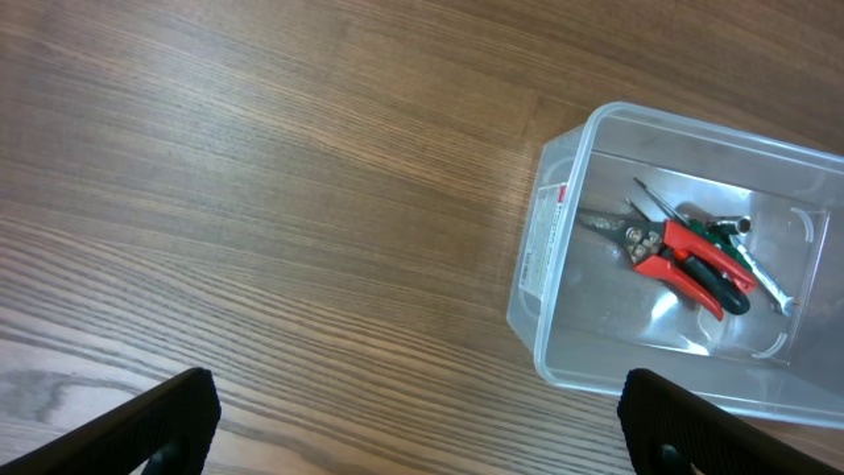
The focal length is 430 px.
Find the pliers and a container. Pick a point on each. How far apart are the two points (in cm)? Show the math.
Pliers: pixel (654, 242), depth: about 36.2 cm
Container: pixel (602, 322), depth: about 38.0 cm
Gap in the image plane: about 8.1 cm
Depth gap = 38.0 - 36.2 = 1.8 cm
Straight-line distance = sqrt(gap in the image plane^2 + depth gap^2) = sqrt(8.1^2 + 1.8^2) = 8.3 cm
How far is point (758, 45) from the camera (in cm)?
37.5
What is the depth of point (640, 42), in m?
0.36
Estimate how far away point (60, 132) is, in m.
0.32
